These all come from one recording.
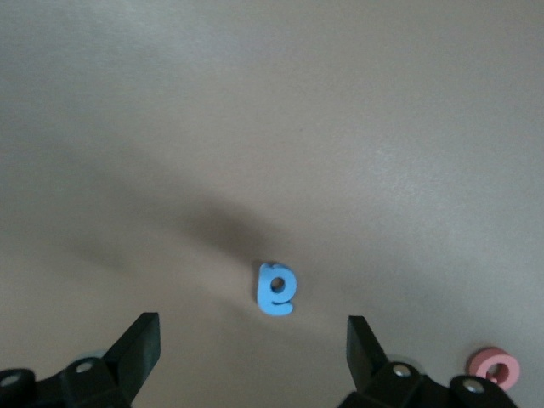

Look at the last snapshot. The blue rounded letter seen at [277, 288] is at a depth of twenty-two centimetres.
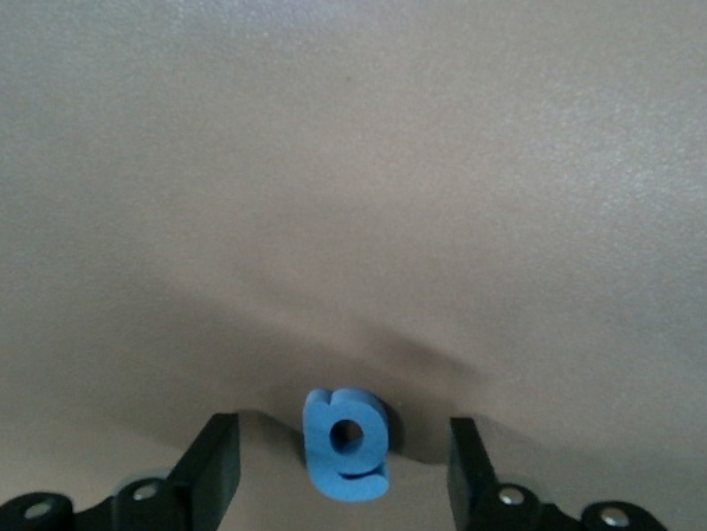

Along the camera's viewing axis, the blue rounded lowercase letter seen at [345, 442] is sixteen centimetres out.
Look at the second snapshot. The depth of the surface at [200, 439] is fourteen centimetres.
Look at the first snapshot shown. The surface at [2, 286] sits twenty centimetres from the camera.
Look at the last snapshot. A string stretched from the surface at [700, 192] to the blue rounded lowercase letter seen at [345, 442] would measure twelve centimetres.
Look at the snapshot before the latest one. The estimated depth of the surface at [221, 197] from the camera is twenty centimetres.
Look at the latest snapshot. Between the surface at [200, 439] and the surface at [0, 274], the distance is seven centimetres.
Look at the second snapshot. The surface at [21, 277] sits fifteen centimetres from the camera.
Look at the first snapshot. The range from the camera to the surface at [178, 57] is eighteen centimetres.
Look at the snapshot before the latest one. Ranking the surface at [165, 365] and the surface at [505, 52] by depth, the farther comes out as the surface at [165, 365].
